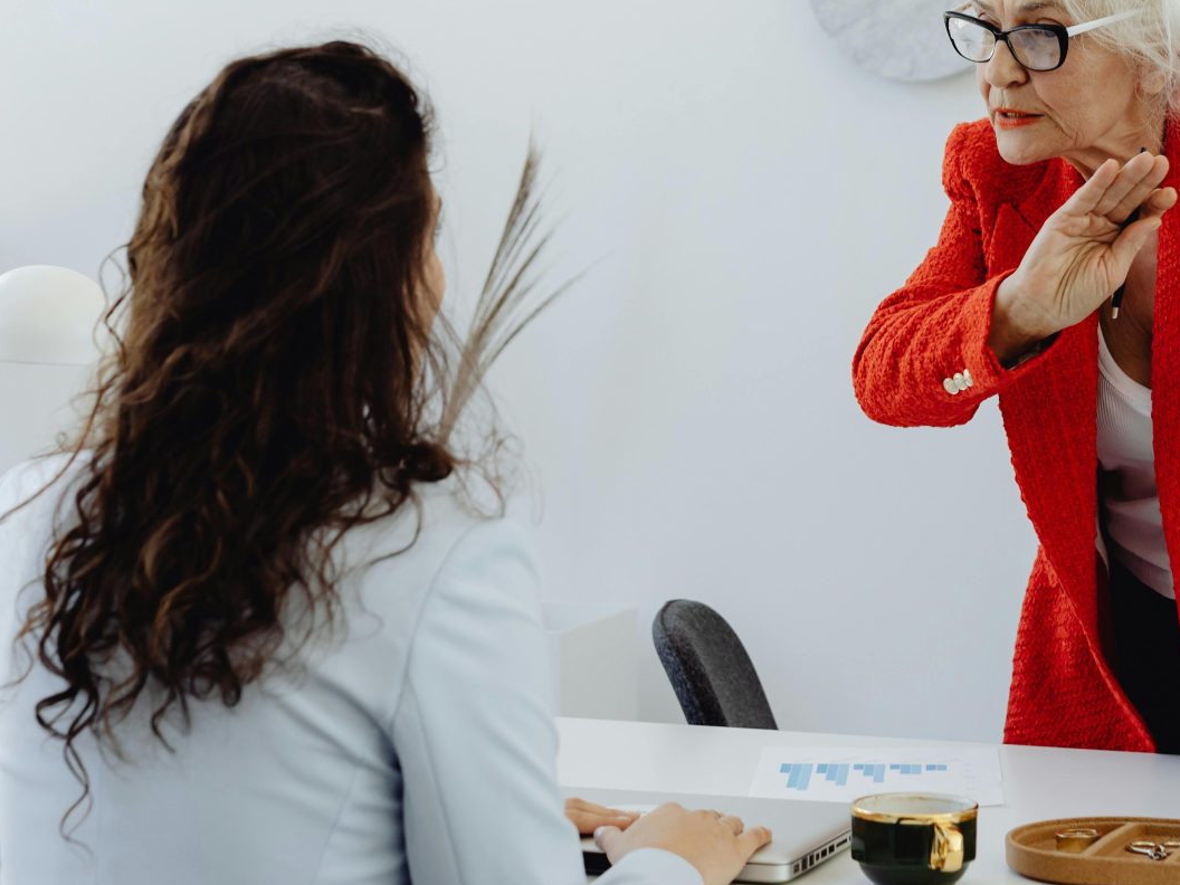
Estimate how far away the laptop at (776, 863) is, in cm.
162.2
